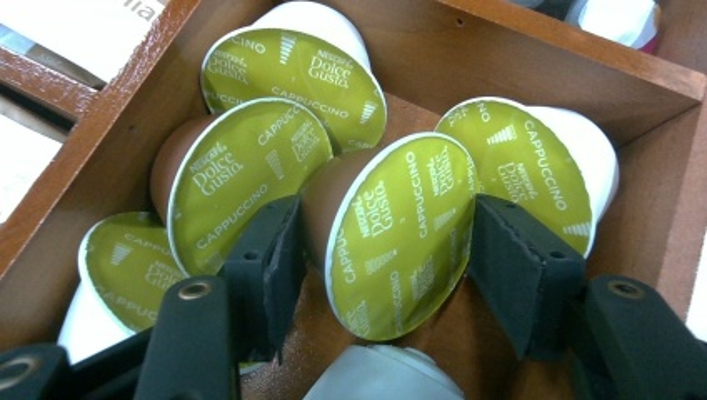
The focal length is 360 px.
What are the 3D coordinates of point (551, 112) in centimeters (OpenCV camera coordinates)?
(5.2, -2.3, 9.6)

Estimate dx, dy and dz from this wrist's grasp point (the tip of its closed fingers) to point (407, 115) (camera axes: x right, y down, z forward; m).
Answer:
(0.010, -0.038, 0.018)

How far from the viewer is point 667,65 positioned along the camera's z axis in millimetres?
85

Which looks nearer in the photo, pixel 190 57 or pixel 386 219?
pixel 386 219

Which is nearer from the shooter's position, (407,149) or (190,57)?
(407,149)

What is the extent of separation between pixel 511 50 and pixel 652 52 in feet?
0.174

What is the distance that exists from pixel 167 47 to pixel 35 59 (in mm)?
34

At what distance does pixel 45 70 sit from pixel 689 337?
0.130 metres

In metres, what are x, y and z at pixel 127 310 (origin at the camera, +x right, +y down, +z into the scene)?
(-0.044, 0.022, 0.071)

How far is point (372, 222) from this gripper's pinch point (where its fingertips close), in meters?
0.044

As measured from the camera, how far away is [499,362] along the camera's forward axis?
0.111 meters

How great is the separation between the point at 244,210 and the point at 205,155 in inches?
0.56

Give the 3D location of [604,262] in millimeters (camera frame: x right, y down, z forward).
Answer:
(63, 16, 90)

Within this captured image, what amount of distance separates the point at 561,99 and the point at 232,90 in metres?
0.091

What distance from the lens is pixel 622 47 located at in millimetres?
86

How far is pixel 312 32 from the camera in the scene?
0.085 meters

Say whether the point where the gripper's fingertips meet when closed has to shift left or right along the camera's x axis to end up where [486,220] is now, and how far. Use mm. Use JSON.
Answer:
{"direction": "right", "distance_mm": 19}

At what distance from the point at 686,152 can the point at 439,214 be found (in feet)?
0.187

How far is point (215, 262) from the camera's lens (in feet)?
0.258

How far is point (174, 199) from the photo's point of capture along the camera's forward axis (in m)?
0.074

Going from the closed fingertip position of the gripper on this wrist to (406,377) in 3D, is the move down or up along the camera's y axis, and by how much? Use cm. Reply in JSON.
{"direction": "down", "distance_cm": 3.1}

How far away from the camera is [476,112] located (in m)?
0.093

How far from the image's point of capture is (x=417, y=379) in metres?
0.078

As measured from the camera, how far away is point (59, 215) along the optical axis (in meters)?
0.077
